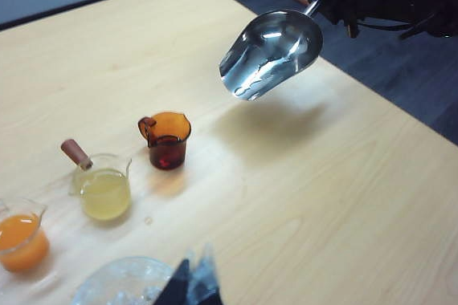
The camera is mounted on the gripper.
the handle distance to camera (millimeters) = 590
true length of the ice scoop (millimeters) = 167
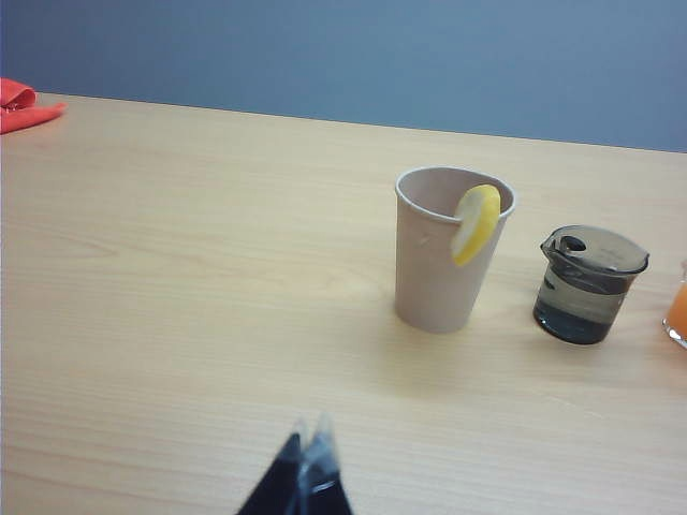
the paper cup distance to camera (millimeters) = 278
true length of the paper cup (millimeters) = 109
